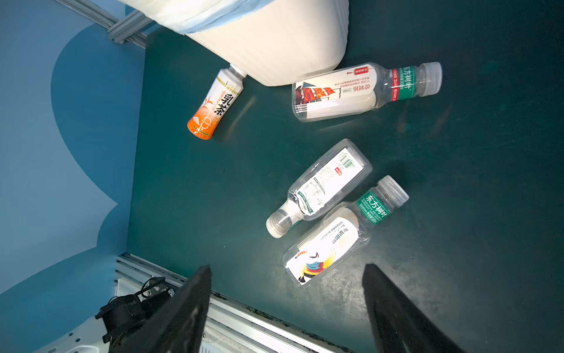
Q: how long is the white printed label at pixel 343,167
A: 11.3 cm
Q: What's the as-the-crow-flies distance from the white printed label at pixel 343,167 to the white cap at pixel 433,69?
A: 16.3 cm
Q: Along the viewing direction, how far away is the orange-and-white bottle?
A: 42.6 cm
